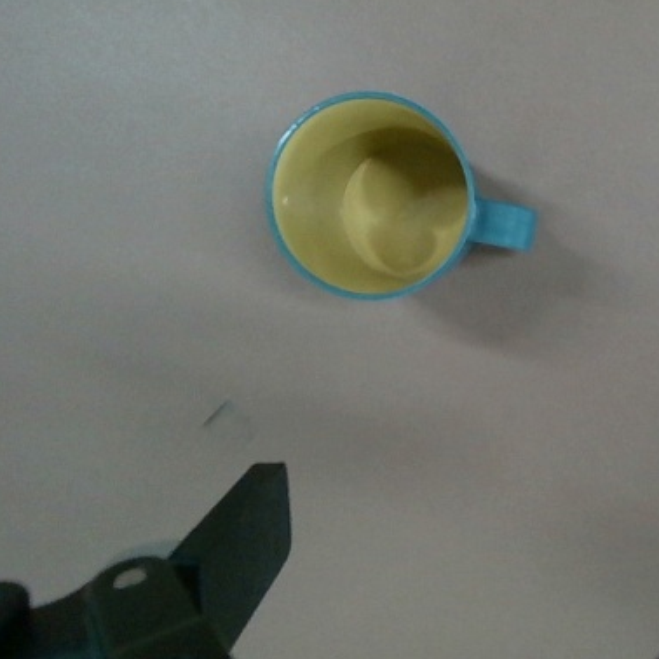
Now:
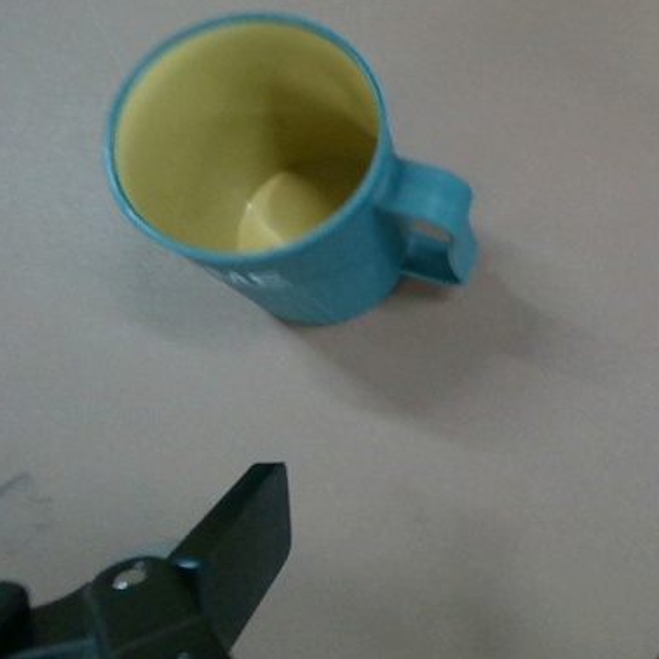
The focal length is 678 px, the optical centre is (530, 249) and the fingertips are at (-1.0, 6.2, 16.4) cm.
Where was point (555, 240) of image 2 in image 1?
[598, 198]
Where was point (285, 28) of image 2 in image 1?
[373, 100]
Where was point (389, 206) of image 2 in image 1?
[478, 239]
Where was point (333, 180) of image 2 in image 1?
[410, 160]
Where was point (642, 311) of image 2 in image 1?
out of view
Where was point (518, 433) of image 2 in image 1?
[575, 354]
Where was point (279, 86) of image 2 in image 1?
[369, 121]
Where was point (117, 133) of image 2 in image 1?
[272, 191]
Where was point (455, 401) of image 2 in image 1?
[526, 334]
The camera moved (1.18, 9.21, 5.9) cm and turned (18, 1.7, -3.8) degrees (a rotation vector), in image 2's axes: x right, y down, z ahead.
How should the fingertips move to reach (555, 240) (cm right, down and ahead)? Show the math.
Same point in image 1: (598, 198)
Lens distortion: small
Without the rotation = (598, 198) rotated by (-18, -1.7, 3.8) degrees = (575, 418)
Shift in y = 418 - 240 = 178 px
Pixels from centre = 418 - 249 = 169 px
Depth = (focal length × move down - pixels from centre × move ahead) / shift = (678 × 9.21 - 169 × 5.9) / 178 = (6244.38 - 997.1) / 178 = 5247.28 / 178 = 29.5 cm
Right of the camera = (x - centre x) × depth / focal length = (555 - 530) × 29.5 / 678 = 1.1 cm
Down from the camera = (y - centre y) × depth / focal length = (240 - 249) × 29.5 / 678 = -0.4 cm
Offset = (right, down, depth) - fingertips = (1.1, -0.4, 29.5) - (-1.0, 6.2, 16.4) = (2.1, -6.6, 13.1) cm
Between the fingers? no
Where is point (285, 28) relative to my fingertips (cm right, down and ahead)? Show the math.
Same point in image 1: (373, 100)
Lens distortion: small
Without the rotation = (373, 100) rotated by (-18, -1.7, 3.8) degrees = (358, 305)
Shift in y = 305 - 28 = 277 px
Pixels from centre = 305 - 249 = 56 px
Depth = (focal length × move down - pixels from centre × move ahead) / shift = (678 × 9.21 - 56 × 5.9) / 277 = (6244.38 - 330.4) / 277 = 5913.98 / 277 = 21.4 cm
Right of the camera = (x - centre x) × depth / focal length = (285 - 530) × 21.4 / 678 = -7.7 cm
Down from the camera = (y - centre y) × depth / focal length = (28 - 249) × 21.4 / 678 = -7.0 cm
Offset = (right, down, depth) - fingertips = (-7.7, -7.0, 21.4) - (-1.0, 6.2, 16.4) = (-6.7, -13.2, 5.0) cm
Between the fingers? no
